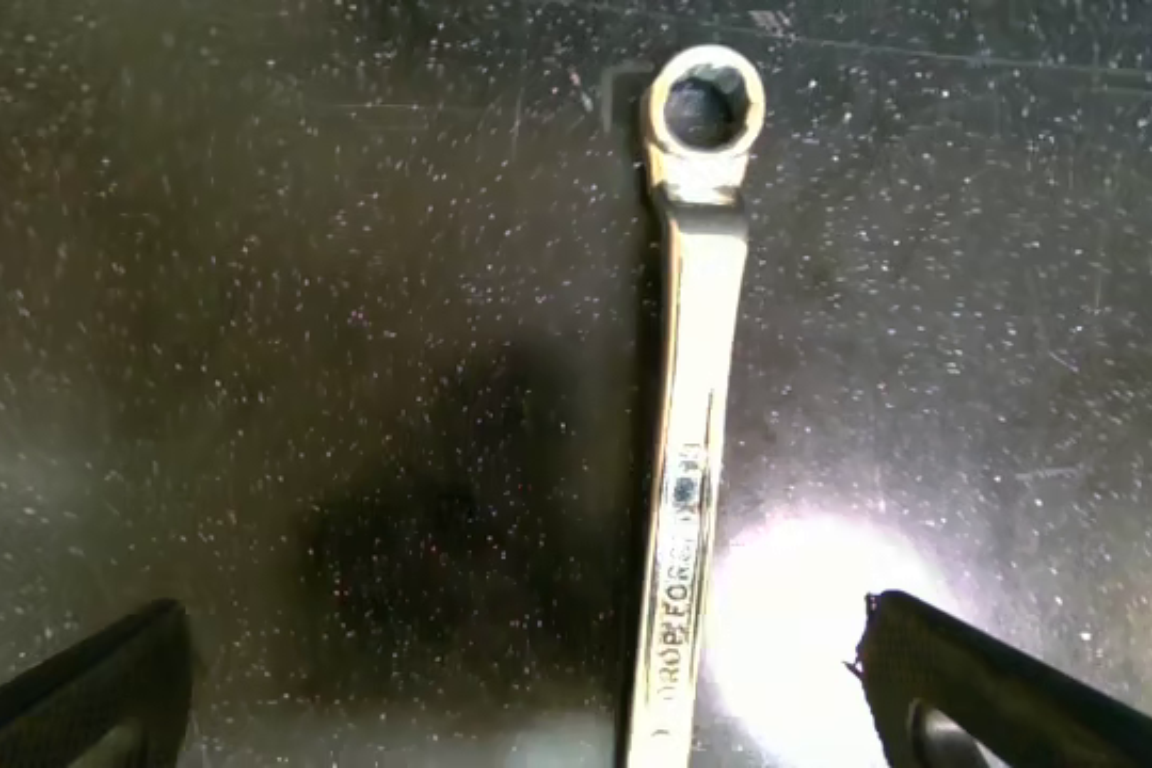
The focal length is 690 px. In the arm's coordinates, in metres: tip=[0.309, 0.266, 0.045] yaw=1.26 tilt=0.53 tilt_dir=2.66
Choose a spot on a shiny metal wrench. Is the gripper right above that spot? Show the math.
Shiny metal wrench: pixel (705, 97)
Spot straight below the gripper: (506, 580)
Gap right in the image ≈ 0.037 m
Gap up in the image ≈ 0.095 m
Image right, in the arm's axes = (cos(yaw), sin(yaw)) = (cos(1.26), sin(1.26)) = (0.306, 0.952)
Image up, in the arm's axes = (-sin(yaw), cos(yaw)) = (-0.952, 0.306)
Move = gap right * image right + gap up * image up = 0.037 * (0.306, 0.952) + 0.095 * (-0.952, 0.306) = (-0.079, 0.064) m
New position = tip + move = (0.309, 0.266) + (-0.079, 0.064) = (0.230, 0.330) m
Distance to move = sqrt((-0.079)^2 + 0.064^2) = 0.102 m
Lined up (within 0.02 m)? 0.102 >= 0.02, so no
